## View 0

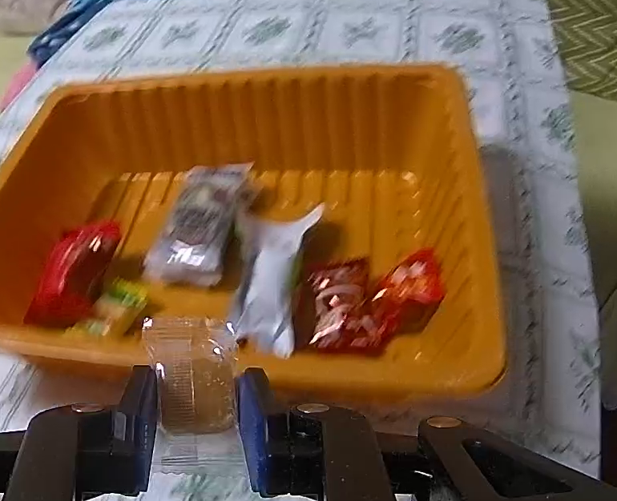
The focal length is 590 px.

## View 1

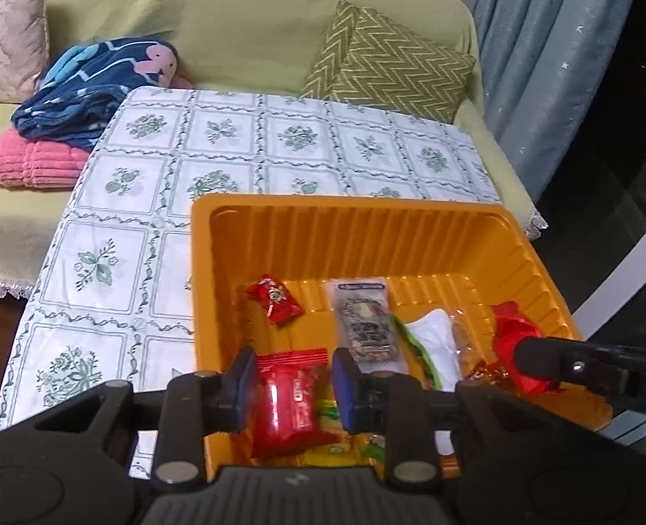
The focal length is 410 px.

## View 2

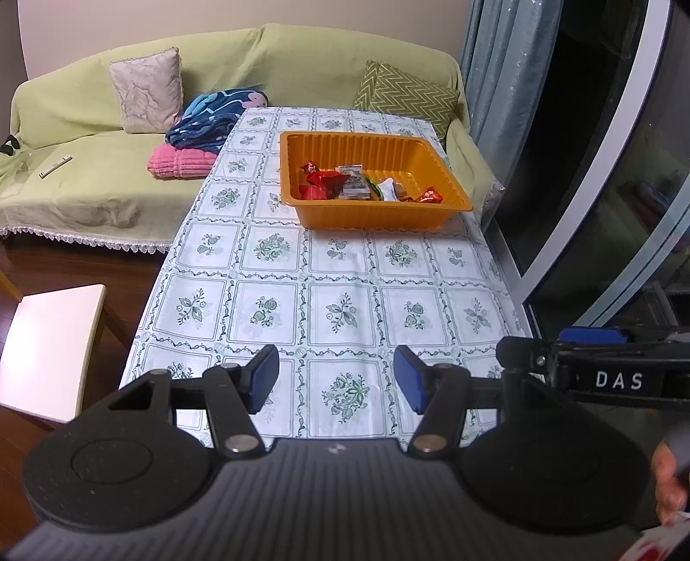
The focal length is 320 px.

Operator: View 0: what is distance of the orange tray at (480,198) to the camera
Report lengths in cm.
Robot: about 27.2 centimeters
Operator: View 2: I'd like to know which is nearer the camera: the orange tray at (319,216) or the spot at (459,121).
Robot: the orange tray at (319,216)
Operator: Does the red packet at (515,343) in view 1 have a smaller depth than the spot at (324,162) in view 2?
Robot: yes
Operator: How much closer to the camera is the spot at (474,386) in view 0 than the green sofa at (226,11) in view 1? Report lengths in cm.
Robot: 72.8 centimeters
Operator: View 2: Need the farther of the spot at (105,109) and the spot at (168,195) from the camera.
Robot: the spot at (105,109)
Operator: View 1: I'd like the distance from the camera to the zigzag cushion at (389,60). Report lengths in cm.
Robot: about 93.3 centimeters
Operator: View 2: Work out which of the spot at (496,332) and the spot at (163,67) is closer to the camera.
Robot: the spot at (496,332)
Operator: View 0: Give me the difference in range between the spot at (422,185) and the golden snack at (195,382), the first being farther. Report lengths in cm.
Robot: about 23.6 centimeters
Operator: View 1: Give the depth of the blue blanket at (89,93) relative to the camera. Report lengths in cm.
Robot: about 67.3 centimeters
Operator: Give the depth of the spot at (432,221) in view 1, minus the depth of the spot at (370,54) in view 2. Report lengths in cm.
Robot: -84.1 centimeters
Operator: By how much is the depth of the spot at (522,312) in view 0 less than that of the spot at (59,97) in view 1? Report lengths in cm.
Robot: 37.5 centimeters
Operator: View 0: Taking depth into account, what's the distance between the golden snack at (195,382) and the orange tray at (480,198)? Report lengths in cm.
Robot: about 18.7 centimeters
